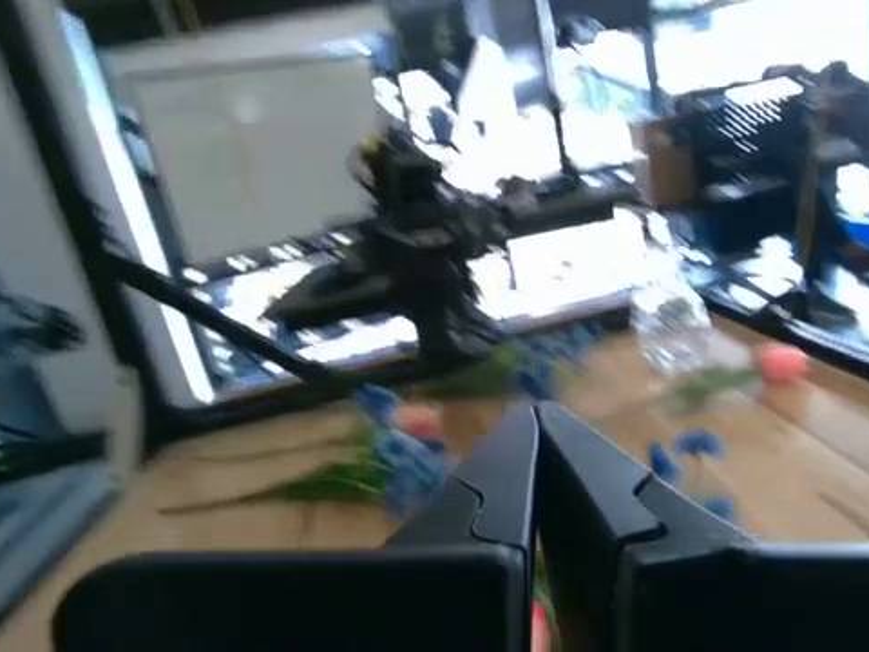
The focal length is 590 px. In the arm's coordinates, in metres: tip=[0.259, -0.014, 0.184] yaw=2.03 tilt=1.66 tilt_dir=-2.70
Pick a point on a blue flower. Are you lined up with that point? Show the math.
Blue flower: at (696, 442)
Where the gripper would land if lowered straight down: below the image
Error right in the image ≈ 0.110 m
Error up in the image ≈ 0.284 m
Image right, in the arm's axes = (cos(yaw), sin(yaw)) = (cos(2.03), sin(2.03)) = (-0.443, 0.896)
Image up, in the arm's axes = (-sin(yaw), cos(yaw)) = (-0.896, -0.443)
Move = error right * image right + error up * image up = 0.110 * (-0.443, 0.896) + 0.284 * (-0.896, -0.443) = (-0.303, -0.027) m
Target = tip + move = (0.259, -0.014) + (-0.303, -0.027) = (-0.044, -0.041) m
Distance to move = sqrt((-0.303)^2 + (-0.027)^2) = 0.304 m
Lined up (within 0.02 m)? 0.304 >= 0.02, so no
